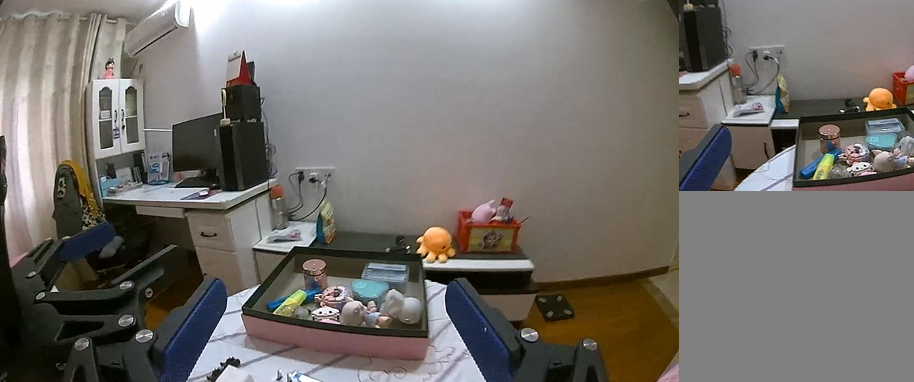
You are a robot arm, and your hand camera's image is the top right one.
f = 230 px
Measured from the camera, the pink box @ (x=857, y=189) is 0.33 metres away.
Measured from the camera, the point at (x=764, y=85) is 1.54 metres away.
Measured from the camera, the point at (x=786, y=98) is 1.42 metres away.
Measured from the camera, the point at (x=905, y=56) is 1.38 metres away.
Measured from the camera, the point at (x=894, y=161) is 0.37 metres away.
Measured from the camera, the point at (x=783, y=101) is 1.39 metres away.
